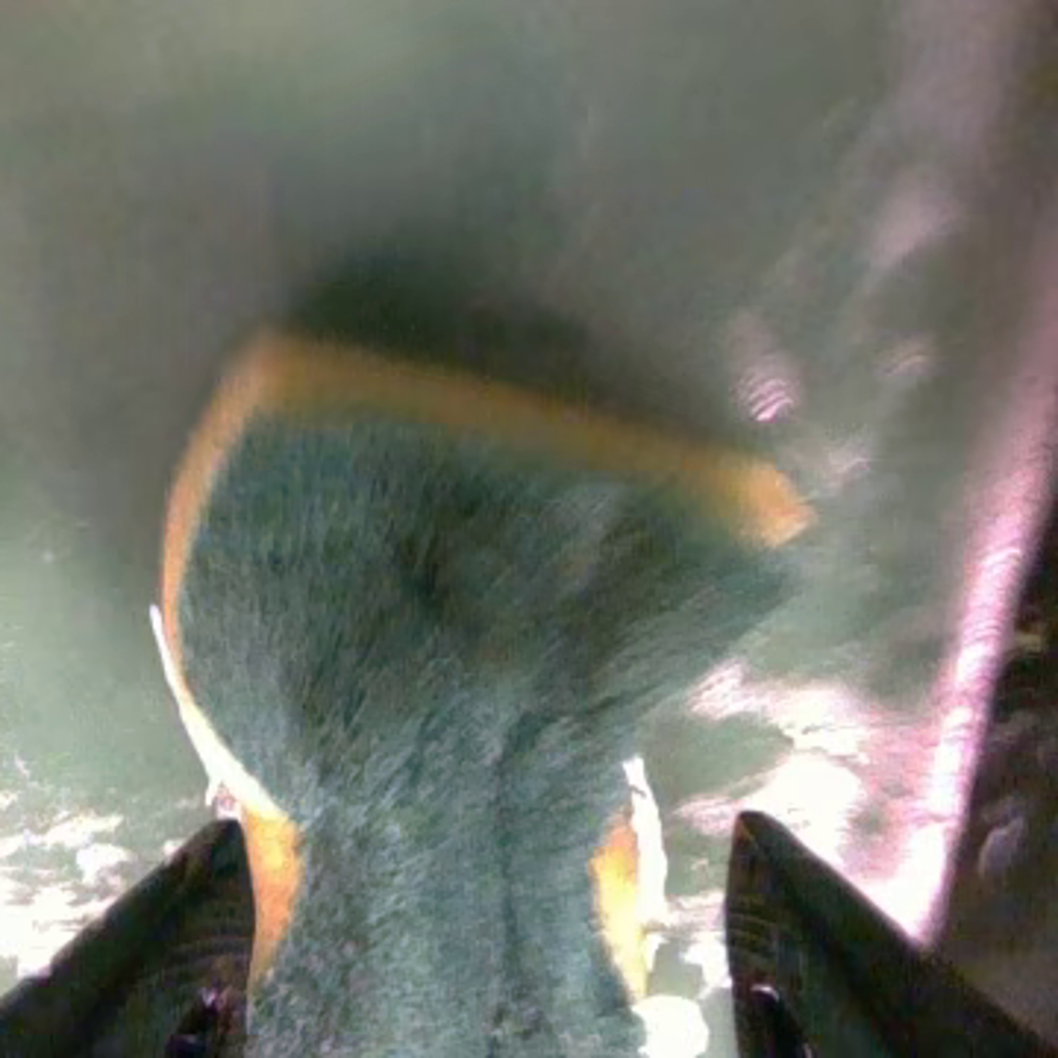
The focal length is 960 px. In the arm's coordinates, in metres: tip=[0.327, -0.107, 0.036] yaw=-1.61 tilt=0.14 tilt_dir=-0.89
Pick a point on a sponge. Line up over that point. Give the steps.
Sponge: pixel (436, 586)
Where the gripper would land: (475, 778)
Offset right in the image ≈ -0.004 m
Offset up in the image ≈ 0.022 m
Image right, in the arm's axes = (cos(yaw), sin(yaw)) = (cos(-1.61), sin(-1.61)) = (-0.039, -0.999)
Image up, in the arm's axes = (-sin(yaw), cos(yaw)) = (0.999, -0.039)
Move = offset right × image right + offset up × image up = -0.004 × (-0.039, -0.999) + 0.022 × (0.999, -0.039) = (0.022, 0.003) m
Goal = tip + move = (0.327, -0.107) + (0.022, 0.003) = (0.349, -0.104) m
Distance to move = √(0.022² + 0.003²) = 0.022 m
Lined up before moving (within 0.02 m)? 0.022 ≥ 0.02, so no
